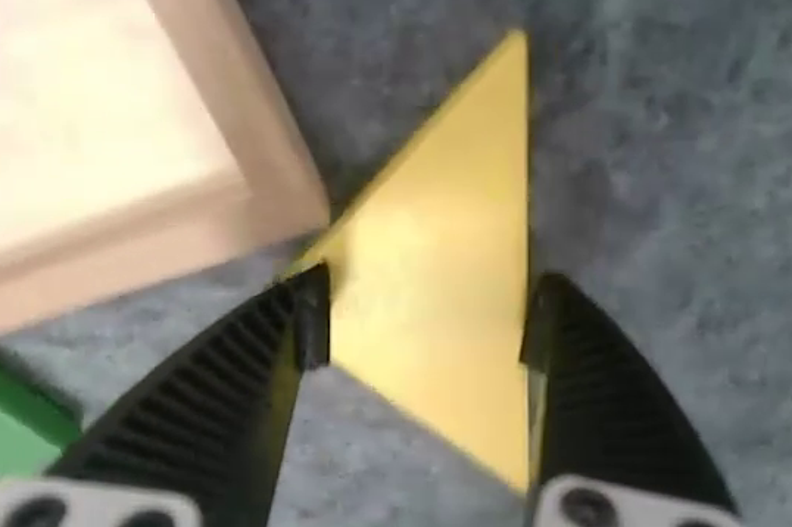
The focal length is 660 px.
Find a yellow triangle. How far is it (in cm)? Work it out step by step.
Pixel: (427, 252)
Opposite edges: (302, 260), (526, 261)
Size in pixels = sqrt((526 - 302)^2 + (261 - 260)^2) = 224 px
Physical size: about 4.0 cm
Distance from the camera = focal length * physical size / size in pixels = 660 * 4.0 / 224 = 11.8 cm
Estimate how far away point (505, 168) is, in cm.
10.8
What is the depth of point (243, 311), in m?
0.108
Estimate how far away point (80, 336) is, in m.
0.134
